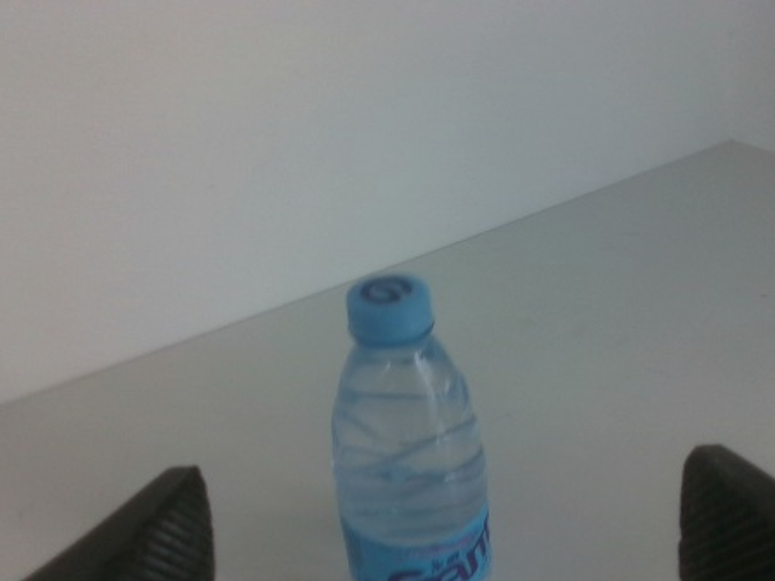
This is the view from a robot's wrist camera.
The lateral move that lines the hand up with the bottle at column 411, row 458 is 0.9 centimeters left.
The approach-axis offset between the TCP and the bottle at column 411, row 458 is 15.1 centimeters.
